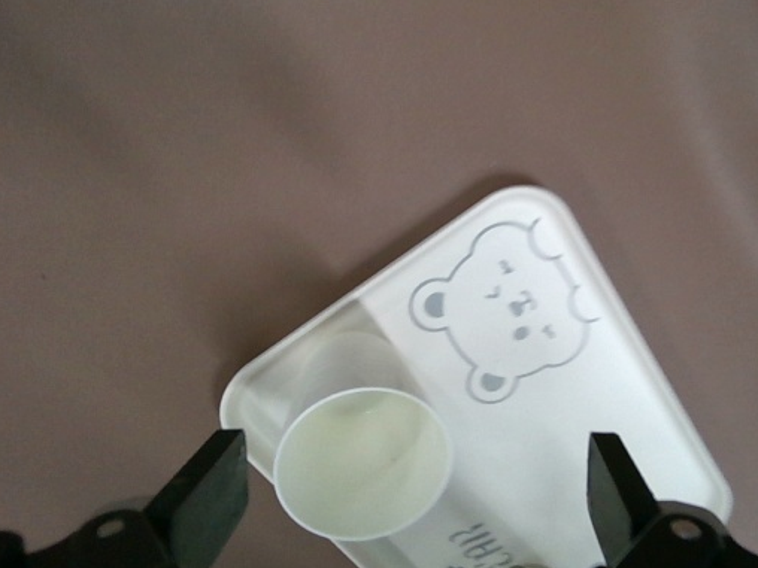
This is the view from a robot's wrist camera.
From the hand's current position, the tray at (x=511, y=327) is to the right.
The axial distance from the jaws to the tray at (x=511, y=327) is 17.3 centimeters.
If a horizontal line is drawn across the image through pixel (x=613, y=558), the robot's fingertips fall above it.
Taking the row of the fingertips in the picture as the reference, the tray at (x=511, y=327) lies above it.
